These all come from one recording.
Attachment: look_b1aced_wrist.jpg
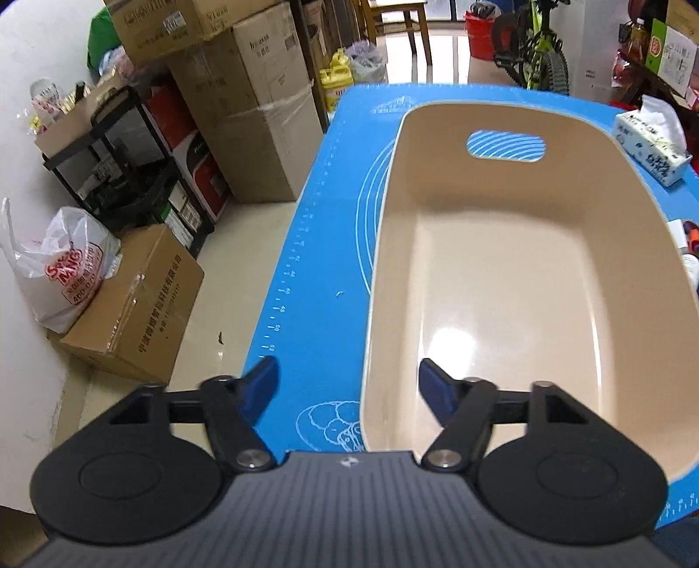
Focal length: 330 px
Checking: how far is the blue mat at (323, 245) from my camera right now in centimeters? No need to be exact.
34 centimetres.
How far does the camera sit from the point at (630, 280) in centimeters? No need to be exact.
19 centimetres.
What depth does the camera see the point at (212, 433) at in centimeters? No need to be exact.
7 centimetres.
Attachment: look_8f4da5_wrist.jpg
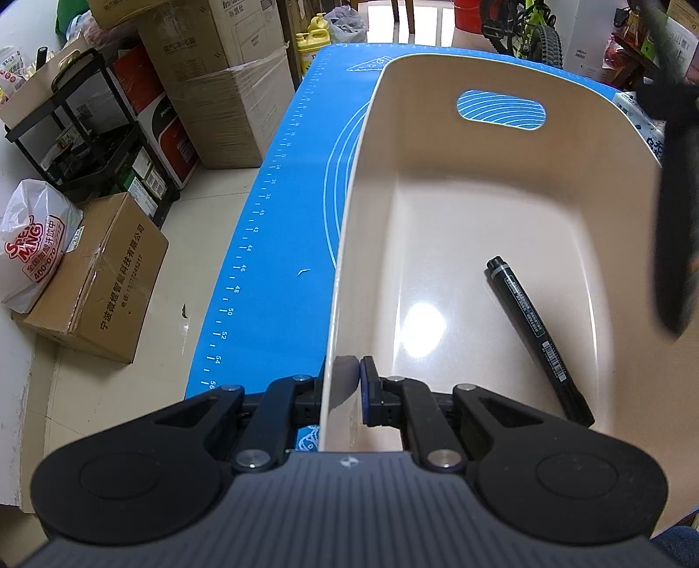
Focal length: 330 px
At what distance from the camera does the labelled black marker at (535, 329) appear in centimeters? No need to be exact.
20 centimetres.
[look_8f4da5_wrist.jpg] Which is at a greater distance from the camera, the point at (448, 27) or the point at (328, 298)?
The point at (448, 27).
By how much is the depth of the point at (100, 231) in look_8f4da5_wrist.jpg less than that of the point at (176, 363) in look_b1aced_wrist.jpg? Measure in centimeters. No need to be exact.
17 centimetres.
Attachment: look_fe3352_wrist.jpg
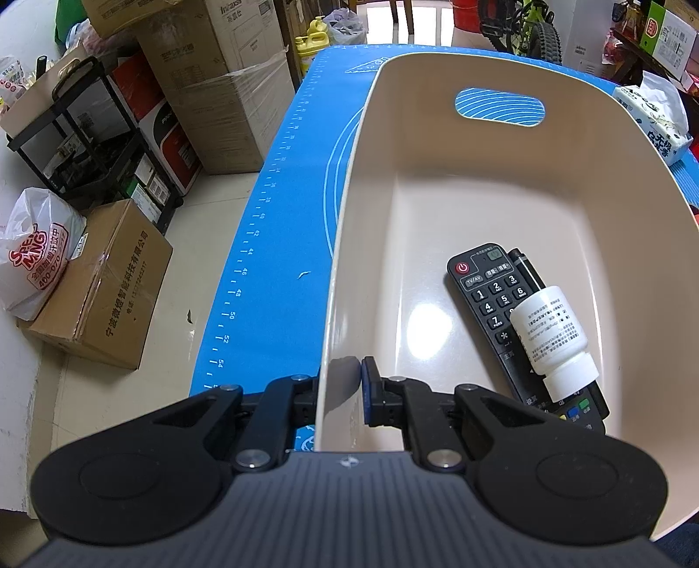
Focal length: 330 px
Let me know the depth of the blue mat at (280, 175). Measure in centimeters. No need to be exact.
31 centimetres.
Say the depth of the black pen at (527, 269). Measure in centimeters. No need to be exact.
21 centimetres.
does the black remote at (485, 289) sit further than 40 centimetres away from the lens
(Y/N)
N.
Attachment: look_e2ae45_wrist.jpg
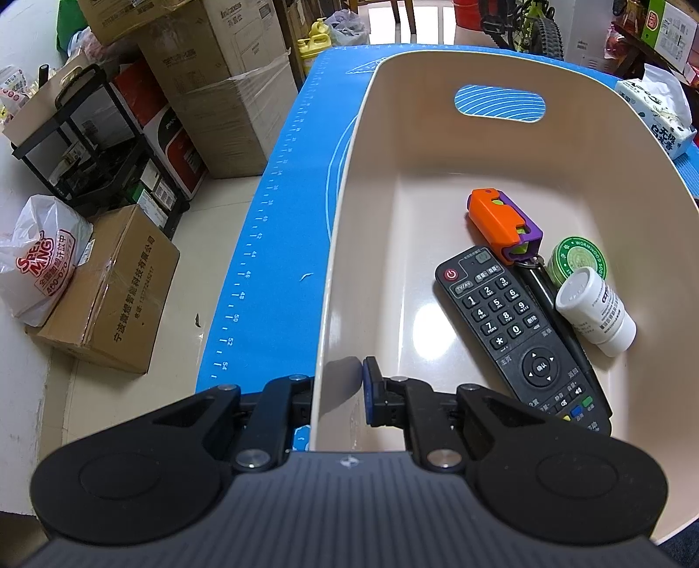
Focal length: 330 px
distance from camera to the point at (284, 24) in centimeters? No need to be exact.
86 centimetres.
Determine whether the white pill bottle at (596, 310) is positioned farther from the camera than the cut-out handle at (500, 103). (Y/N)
N.
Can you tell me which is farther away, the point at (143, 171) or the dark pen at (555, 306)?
The point at (143, 171).
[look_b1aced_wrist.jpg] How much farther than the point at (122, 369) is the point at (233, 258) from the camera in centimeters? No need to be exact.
28 centimetres.
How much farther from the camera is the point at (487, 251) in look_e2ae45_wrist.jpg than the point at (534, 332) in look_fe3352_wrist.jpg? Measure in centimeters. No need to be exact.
6 centimetres.
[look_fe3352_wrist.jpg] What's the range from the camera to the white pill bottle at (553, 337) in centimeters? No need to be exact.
15 centimetres.
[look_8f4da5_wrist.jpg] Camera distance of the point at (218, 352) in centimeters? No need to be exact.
23 centimetres.
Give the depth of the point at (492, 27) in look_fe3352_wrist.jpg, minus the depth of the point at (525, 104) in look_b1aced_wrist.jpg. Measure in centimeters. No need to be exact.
27 centimetres.
